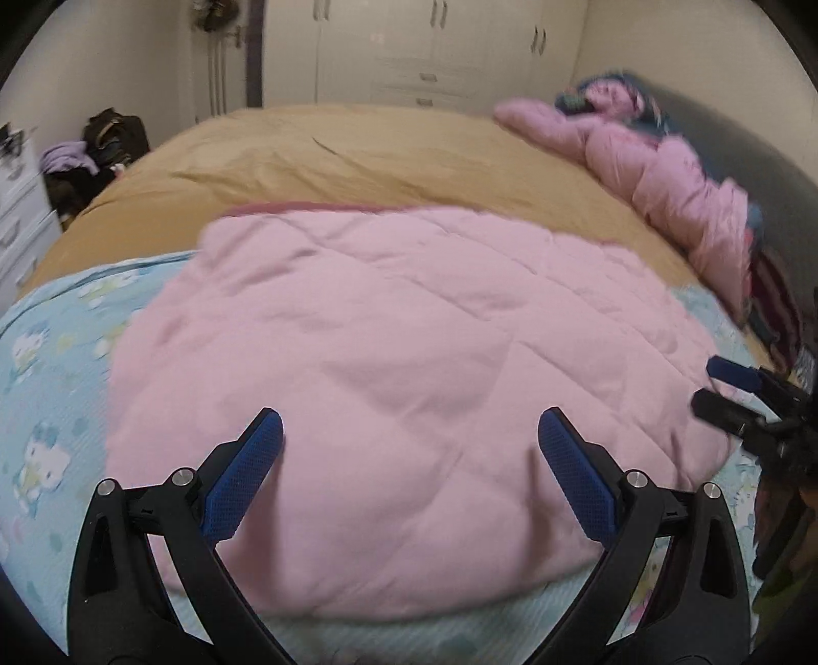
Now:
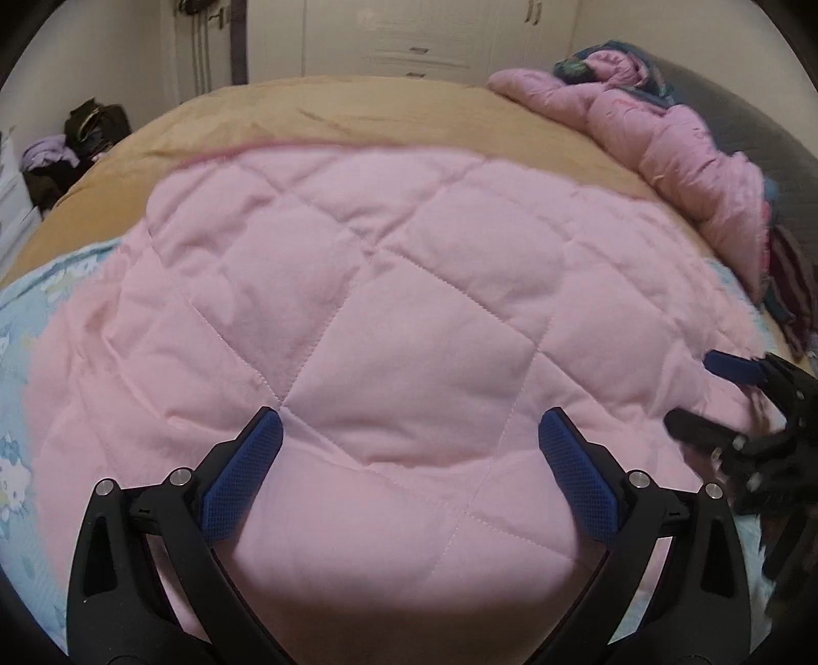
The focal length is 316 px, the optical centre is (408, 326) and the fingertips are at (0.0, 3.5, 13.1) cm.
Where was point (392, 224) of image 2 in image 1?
[400, 261]
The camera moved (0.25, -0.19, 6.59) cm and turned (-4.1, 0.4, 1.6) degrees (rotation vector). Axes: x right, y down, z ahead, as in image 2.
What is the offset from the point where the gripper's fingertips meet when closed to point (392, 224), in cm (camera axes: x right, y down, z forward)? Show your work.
Match in image 1: (400, 261)
Lens distortion: too large to triangulate
Depth by eye ≈ 13.2 cm
Right of the camera = (x - centre x) · depth / focal length = (392 - 408) · 13.2 / 316 = -0.7 cm
Down from the camera = (y - centre y) · depth / focal length = (224 - 326) · 13.2 / 316 = -4.3 cm
From the fingertips = (right, down, depth) - fingertips = (-0.7, -4.3, 13.2) - (0.0, 3.5, 13.1) = (-0.7, -7.8, 0.1) cm
Is that point where the fingertips would close? no
